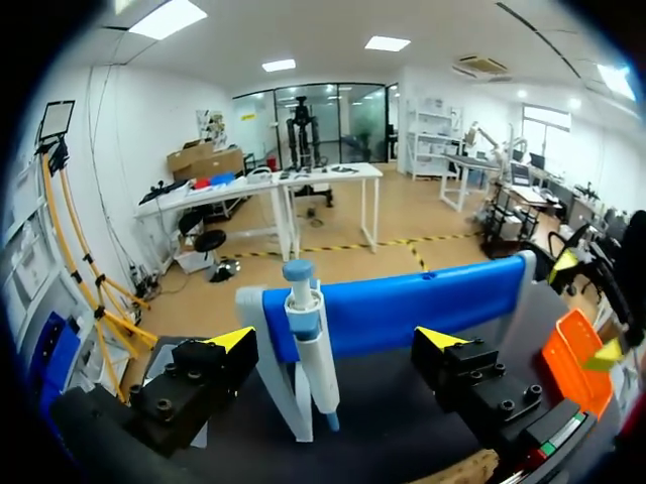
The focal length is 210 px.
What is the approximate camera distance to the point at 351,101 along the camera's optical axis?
14.609 ft

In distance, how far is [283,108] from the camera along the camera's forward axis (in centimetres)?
441.2

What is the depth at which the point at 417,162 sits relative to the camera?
381.4 centimetres

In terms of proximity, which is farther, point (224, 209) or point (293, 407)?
point (224, 209)

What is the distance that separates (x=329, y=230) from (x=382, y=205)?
98.1 centimetres

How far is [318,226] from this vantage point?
2484mm

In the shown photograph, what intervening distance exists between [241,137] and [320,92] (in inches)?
92.00

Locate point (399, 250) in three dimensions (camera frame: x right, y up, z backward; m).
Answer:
(0.624, 0.017, -1.986)

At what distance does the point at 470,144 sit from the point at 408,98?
6.987 feet

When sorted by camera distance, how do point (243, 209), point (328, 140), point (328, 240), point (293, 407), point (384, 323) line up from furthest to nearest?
1. point (328, 140)
2. point (243, 209)
3. point (328, 240)
4. point (293, 407)
5. point (384, 323)

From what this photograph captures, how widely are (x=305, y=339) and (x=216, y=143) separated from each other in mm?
4751

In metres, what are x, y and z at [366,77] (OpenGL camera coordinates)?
(0.838, 4.447, -4.038)

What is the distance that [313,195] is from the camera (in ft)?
10.044

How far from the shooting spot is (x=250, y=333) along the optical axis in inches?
3.83

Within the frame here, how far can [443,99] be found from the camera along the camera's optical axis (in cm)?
320.5

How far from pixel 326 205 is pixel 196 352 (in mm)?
3033

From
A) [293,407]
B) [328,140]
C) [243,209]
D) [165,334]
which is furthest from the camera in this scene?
[328,140]

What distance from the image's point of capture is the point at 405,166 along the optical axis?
4254 mm

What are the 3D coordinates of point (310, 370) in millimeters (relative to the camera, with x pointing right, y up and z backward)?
(-17, -84, -136)

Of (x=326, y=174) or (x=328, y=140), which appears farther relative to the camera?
(x=328, y=140)

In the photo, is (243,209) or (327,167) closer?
(327,167)

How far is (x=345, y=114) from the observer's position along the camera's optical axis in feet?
15.278

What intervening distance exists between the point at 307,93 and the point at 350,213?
389.1cm
